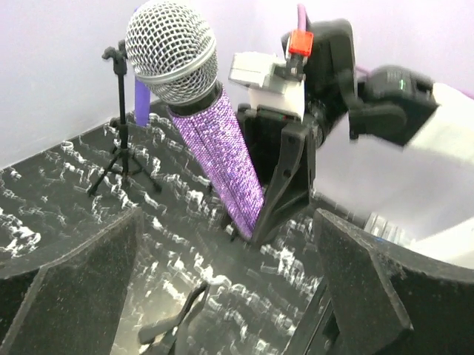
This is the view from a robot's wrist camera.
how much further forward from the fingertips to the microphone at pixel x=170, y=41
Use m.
Looks like 0.07m.

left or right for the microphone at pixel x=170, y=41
Left, that's it.

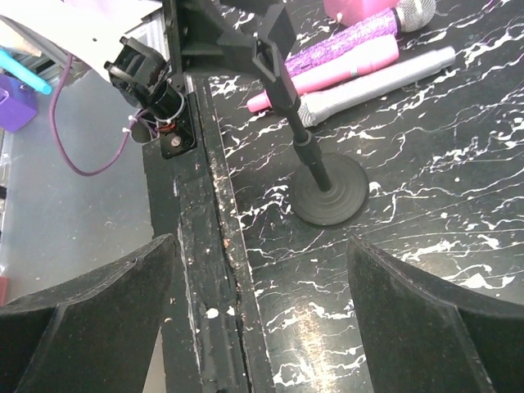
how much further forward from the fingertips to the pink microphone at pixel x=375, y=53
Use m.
Looks like 0.37m.

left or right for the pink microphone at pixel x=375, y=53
Right, that's it.

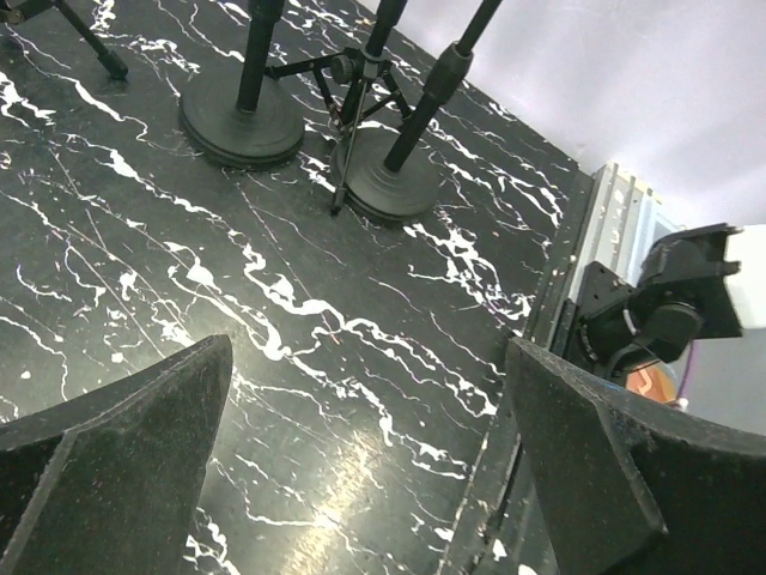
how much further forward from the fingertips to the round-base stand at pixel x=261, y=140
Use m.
Looks like 0.28m.

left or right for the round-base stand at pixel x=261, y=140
Left, that's it.

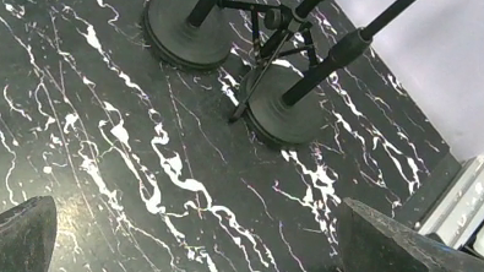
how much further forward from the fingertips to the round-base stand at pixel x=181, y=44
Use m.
Looks like 0.35m.

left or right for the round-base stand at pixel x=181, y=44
Left, that's it.

